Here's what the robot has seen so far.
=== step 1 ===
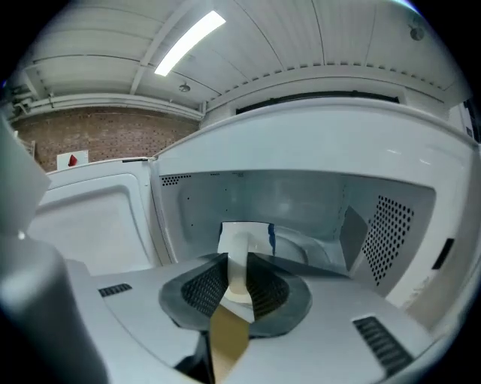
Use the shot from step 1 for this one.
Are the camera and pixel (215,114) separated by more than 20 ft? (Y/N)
N
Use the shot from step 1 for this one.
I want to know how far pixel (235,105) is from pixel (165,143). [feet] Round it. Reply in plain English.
They're about 6 ft apart.
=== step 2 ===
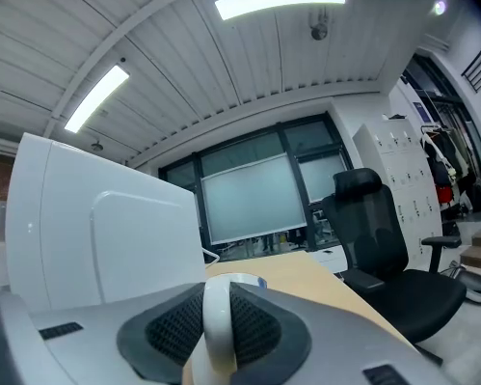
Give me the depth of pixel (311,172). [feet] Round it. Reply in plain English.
That's 8 ft.
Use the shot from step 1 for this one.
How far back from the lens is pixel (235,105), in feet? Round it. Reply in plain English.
Depth: 8 ft.
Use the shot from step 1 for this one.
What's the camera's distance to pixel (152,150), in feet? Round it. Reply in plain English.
Estimated at 7 ft.
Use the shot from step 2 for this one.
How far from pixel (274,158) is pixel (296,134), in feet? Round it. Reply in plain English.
approx 2 ft
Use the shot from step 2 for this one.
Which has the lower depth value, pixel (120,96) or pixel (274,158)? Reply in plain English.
Pixel (120,96), I think.
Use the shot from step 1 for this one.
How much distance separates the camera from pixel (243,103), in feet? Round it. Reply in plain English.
Somewhere near 7 ft.
